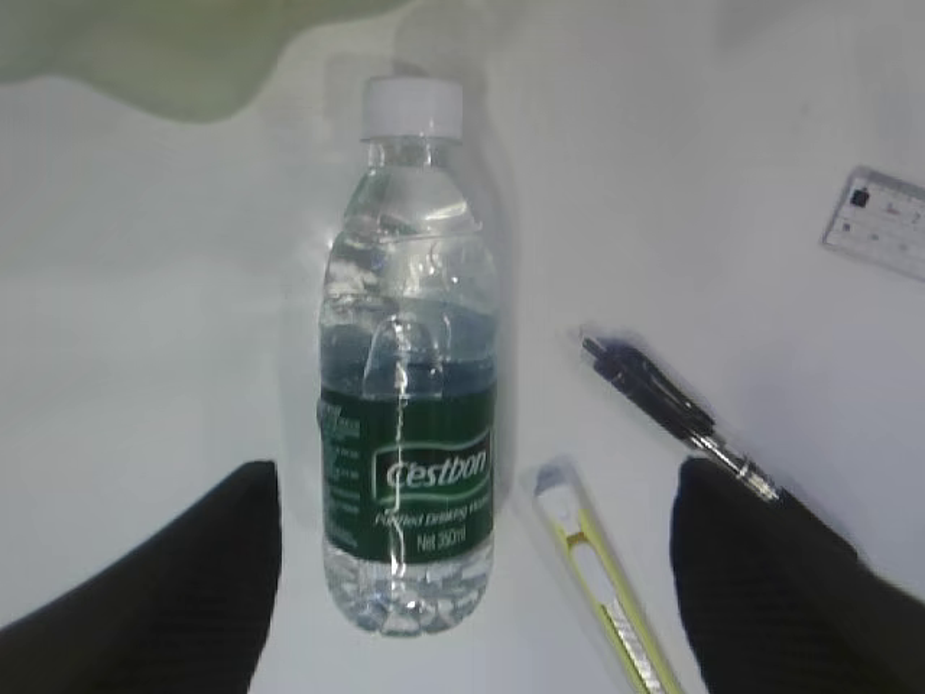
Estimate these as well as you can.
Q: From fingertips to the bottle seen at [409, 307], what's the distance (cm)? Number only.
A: 10.6
